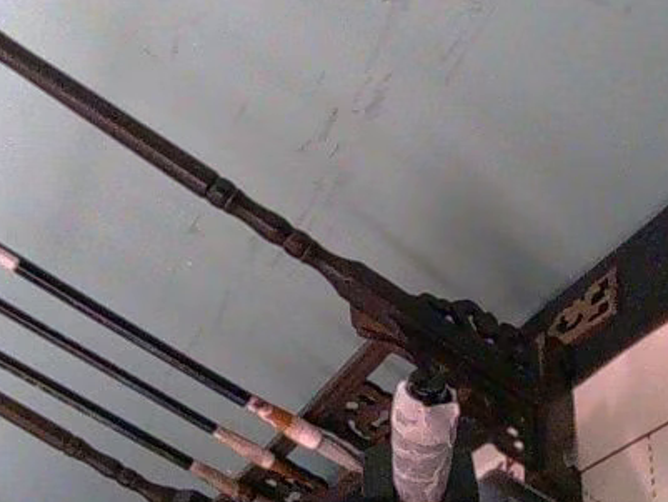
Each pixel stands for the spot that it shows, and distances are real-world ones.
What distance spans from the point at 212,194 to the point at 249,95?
117 millimetres

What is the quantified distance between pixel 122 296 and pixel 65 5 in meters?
0.23

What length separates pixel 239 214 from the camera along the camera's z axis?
0.29 metres

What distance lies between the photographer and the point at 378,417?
0.35 m

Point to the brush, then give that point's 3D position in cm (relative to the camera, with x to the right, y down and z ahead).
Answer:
(420, 441), at (1.9, 4.1, 14.2)

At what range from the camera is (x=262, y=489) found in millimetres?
411

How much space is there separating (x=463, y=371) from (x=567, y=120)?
14.6cm

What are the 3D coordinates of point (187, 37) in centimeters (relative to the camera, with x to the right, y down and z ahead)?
(-8.1, -11.9, 37.5)

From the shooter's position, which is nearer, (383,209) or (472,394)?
(472,394)

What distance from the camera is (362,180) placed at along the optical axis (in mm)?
401

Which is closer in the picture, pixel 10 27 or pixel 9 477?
pixel 10 27

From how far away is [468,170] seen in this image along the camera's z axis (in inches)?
14.82

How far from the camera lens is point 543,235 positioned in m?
0.39

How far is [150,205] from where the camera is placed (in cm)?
46.2

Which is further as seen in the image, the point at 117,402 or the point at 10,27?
the point at 117,402

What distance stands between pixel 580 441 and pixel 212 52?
283mm

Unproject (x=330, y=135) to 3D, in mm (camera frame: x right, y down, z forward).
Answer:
(-1, -68, 388)

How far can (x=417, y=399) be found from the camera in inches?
5.45
